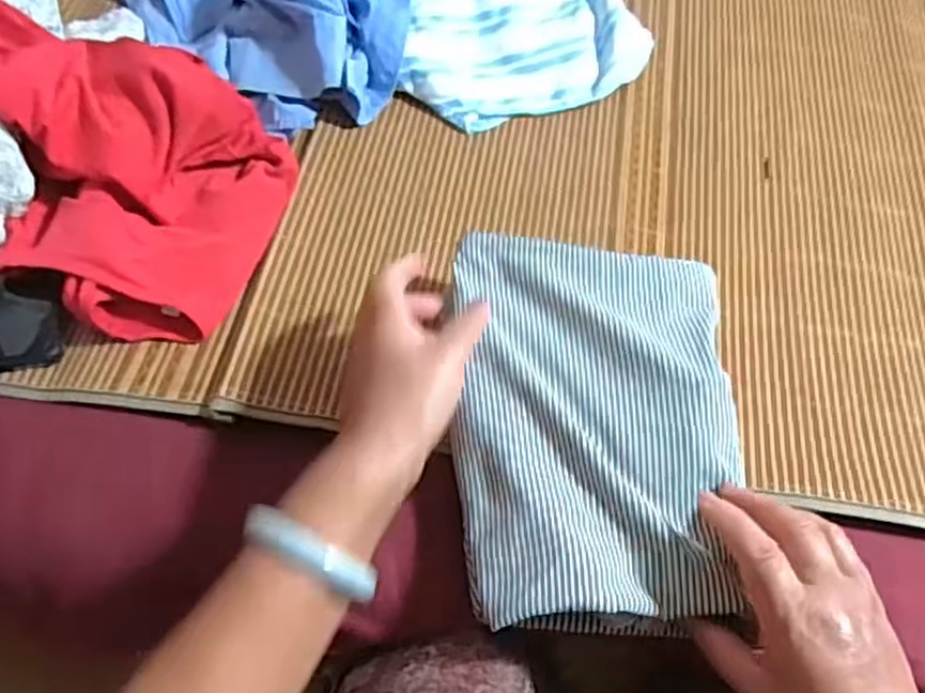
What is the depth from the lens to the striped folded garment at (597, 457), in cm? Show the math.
Edges: (591, 247), (594, 633)
Physical span across the line of sight: about 24.3 cm
Span in pixels = sqrt((594 - 591)^2 + (633 - 247)^2) = 386 px
Focal length: about 750 px
Depth = focal length * physical span / span in pixels = 750 * 24.3 / 386 = 47.2 cm
